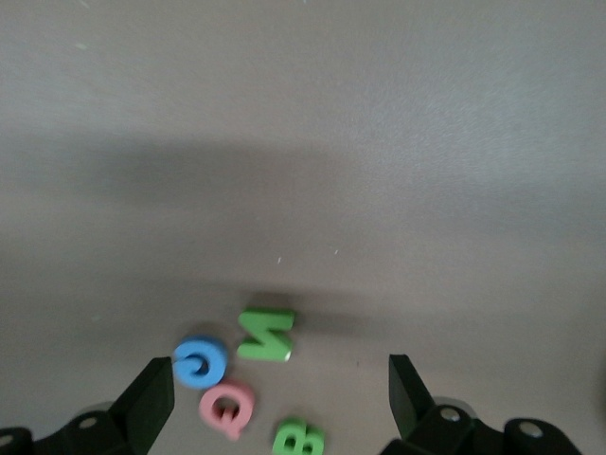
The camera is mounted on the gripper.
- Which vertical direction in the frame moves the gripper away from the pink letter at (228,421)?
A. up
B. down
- A. up
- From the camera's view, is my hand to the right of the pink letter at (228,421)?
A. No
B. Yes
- B. Yes
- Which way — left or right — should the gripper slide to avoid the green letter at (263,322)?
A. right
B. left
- A. right
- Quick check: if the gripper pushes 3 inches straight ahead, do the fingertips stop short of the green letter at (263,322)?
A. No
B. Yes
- A. No
